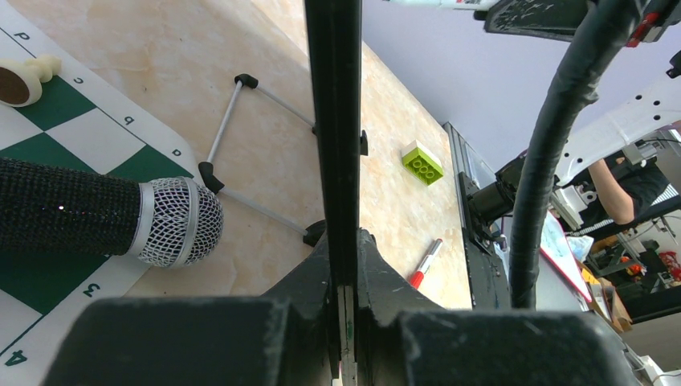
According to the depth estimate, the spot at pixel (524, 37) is 0.749m from the camera.
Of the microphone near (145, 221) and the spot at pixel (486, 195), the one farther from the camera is the spot at pixel (486, 195).
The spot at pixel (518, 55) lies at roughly 0.774m from the camera.
